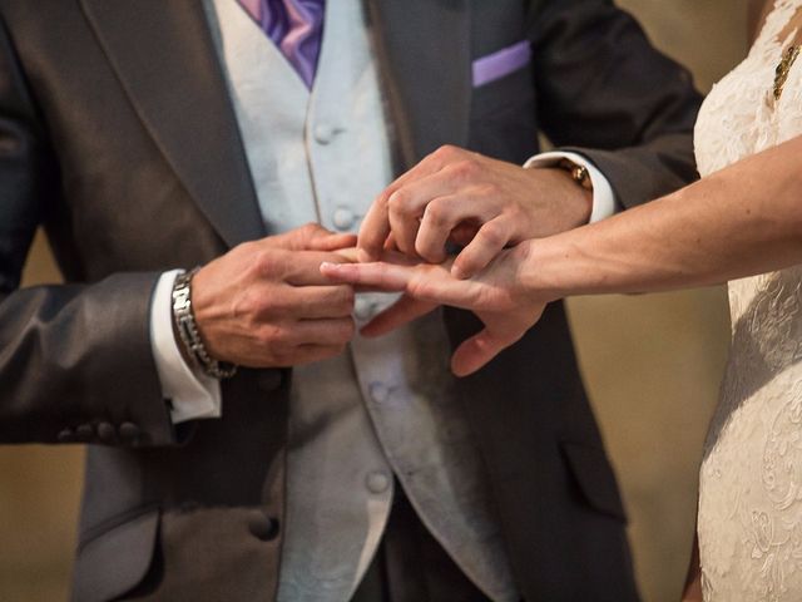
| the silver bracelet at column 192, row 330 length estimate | 7 centimeters |
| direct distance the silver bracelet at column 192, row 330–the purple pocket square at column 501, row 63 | 31 centimeters |
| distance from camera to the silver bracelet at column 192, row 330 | 122 centimeters |
